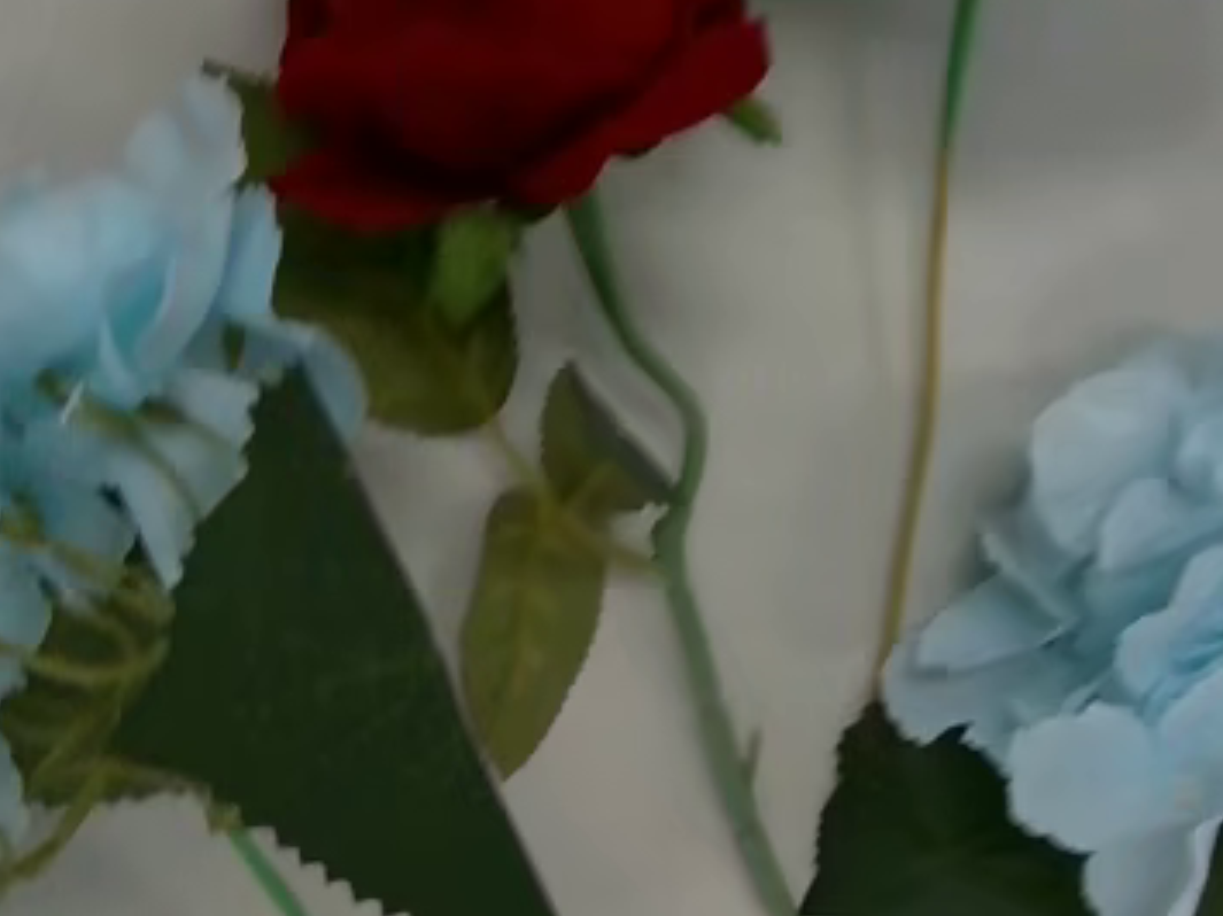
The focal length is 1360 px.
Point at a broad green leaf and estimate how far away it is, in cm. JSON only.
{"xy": [535, 600], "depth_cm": 27.5}
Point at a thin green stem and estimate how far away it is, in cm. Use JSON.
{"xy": [725, 762], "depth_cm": 30.3}
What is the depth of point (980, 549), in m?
0.314
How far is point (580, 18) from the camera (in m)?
0.186
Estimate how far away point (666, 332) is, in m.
0.274
